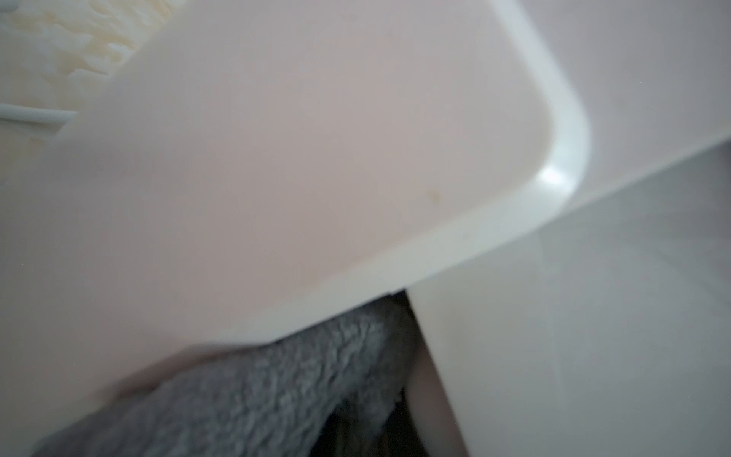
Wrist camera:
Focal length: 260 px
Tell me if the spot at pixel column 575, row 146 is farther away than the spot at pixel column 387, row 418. No
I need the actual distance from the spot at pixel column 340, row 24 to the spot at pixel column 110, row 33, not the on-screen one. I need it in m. 0.241
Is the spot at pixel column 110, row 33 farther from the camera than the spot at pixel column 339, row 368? Yes
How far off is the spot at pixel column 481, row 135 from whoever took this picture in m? 0.044
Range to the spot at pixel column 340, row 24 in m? 0.057
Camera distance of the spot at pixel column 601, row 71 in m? 0.045
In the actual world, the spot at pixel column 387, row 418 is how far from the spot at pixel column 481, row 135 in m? 0.065
